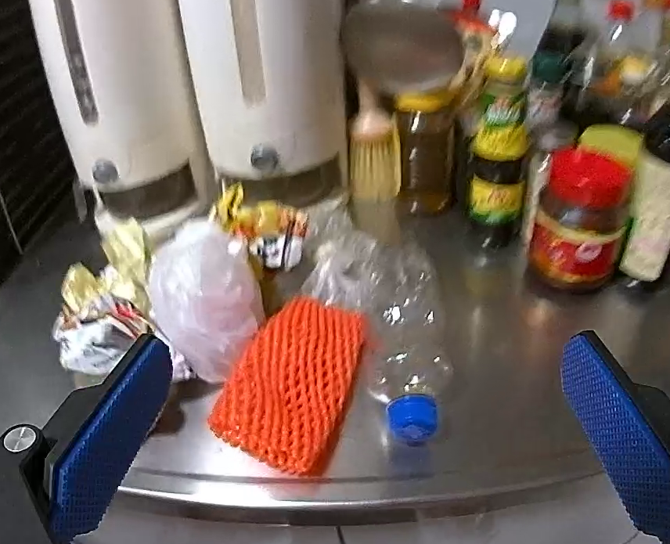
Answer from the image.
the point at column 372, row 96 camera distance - 486 mm
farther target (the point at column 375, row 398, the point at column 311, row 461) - the point at column 375, row 398
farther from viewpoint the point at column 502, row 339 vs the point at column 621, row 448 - the point at column 502, row 339
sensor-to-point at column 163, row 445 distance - 322 mm
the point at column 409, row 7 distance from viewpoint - 372 mm
